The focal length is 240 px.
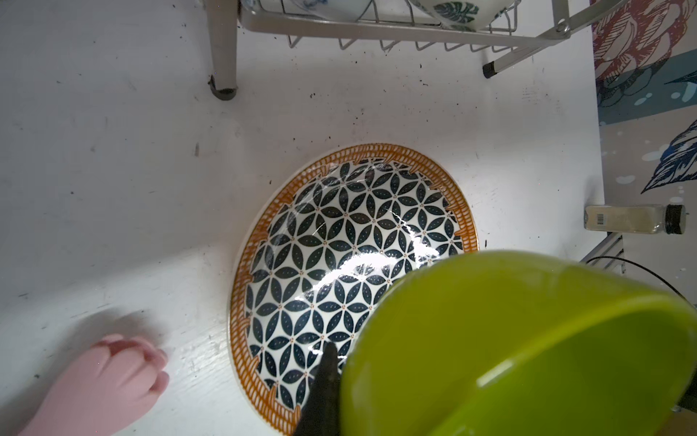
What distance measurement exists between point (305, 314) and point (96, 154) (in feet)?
0.523

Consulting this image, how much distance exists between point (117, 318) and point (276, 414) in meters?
0.111

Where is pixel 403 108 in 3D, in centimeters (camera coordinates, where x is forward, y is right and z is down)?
(24.7, 5.7, -9.8)

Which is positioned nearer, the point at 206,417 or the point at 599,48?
the point at 206,417

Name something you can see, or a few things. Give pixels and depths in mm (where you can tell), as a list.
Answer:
- black-and-white geometric plate (339, 245): 192 mm
- lime bowl (528, 339)

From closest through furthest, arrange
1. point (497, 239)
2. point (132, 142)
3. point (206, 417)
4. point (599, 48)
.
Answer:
point (132, 142) → point (206, 417) → point (497, 239) → point (599, 48)

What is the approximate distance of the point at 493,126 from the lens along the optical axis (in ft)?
1.040

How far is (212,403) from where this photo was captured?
172 millimetres

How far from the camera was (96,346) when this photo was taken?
0.128 m

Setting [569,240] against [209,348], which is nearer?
[209,348]

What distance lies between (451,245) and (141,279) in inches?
9.15

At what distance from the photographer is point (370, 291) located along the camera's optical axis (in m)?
0.208

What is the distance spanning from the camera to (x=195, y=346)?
167mm

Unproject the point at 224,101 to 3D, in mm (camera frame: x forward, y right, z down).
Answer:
(172, -86, -73)

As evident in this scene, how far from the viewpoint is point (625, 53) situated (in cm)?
46.9

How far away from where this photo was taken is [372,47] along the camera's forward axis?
0.748ft

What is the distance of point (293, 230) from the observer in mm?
170

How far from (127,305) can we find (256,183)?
0.104 metres
